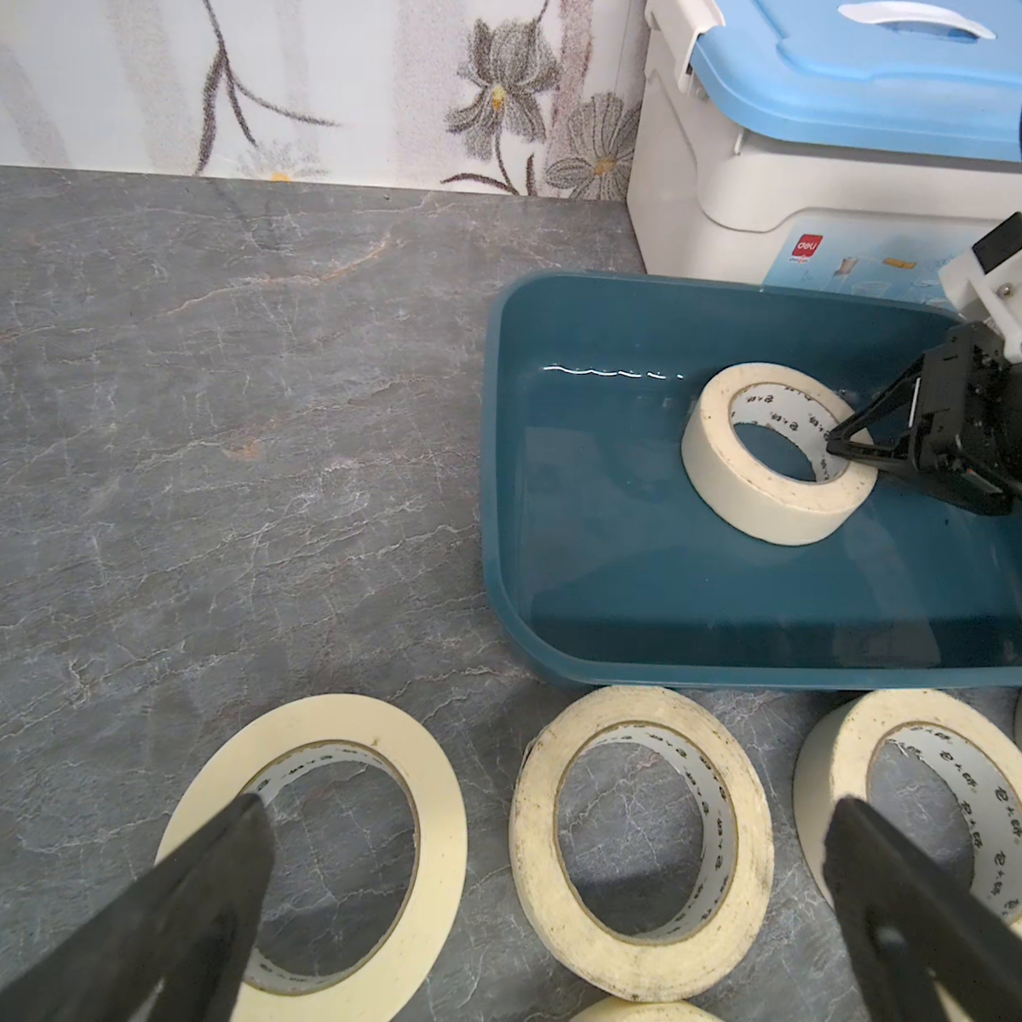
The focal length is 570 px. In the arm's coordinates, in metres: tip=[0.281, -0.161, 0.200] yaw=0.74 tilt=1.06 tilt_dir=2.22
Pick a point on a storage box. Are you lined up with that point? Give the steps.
Storage box: at (830, 125)
Going straight down, the gripper lands at: (470, 877)
Gap right in the picture ~ 0.153 m
Gap up in the picture ~ 0.302 m
Picture right, in the arm's axes = (cos(yaw), sin(yaw)) = (cos(0.74), sin(0.74)) = (0.738, 0.674)
Picture up, in the arm's axes = (-sin(yaw), cos(yaw)) = (-0.674, 0.738)
Move = gap right * picture right + gap up * picture up = 0.153 * (0.738, 0.674) + 0.302 * (-0.674, 0.738) = (-0.091, 0.326) m
Target = tip + move = (0.281, -0.161) + (-0.091, 0.326) = (0.190, 0.165) m
Distance to move = sqrt((-0.091)**2 + 0.326**2) = 0.338 m
Lined up (within 0.02 m)? 0.338 >= 0.02, so no
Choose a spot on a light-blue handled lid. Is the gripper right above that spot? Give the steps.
Light-blue handled lid: at (864, 76)
Going straight down, the gripper lands at: (470, 877)
Gap right in the picture ~ 0.182 m
Gap up in the picture ~ 0.348 m
Picture right, in the arm's axes = (cos(yaw), sin(yaw)) = (cos(0.74), sin(0.74)) = (0.738, 0.674)
Picture up, in the arm's axes = (-sin(yaw), cos(yaw)) = (-0.674, 0.738)
Move = gap right * picture right + gap up * picture up = 0.182 * (0.738, 0.674) + 0.348 * (-0.674, 0.738) = (-0.100, 0.379) m
Target = tip + move = (0.281, -0.161) + (-0.100, 0.379) = (0.181, 0.218) m
Distance to move = sqrt((-0.100)**2 + 0.379**2) = 0.392 m
Lined up (within 0.02 m)? 0.392 >= 0.02, so no
